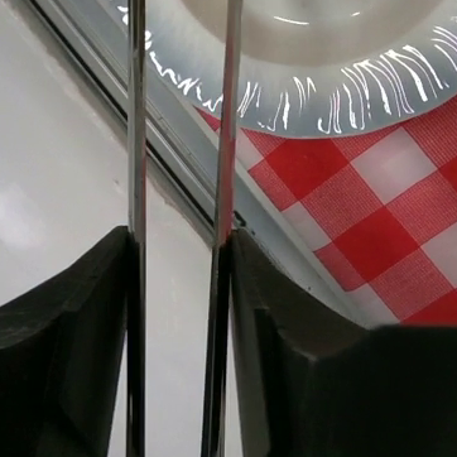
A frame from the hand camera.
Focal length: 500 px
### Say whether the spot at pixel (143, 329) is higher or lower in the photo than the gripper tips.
The spot at pixel (143, 329) is lower in the photo.

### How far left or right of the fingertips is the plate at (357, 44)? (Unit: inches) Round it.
I'd say 3 in to the right.

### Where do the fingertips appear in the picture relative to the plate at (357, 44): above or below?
The fingertips appear below the plate at (357, 44) in the picture.

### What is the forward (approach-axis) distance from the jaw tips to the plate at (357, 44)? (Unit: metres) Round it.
About 0.11 m.

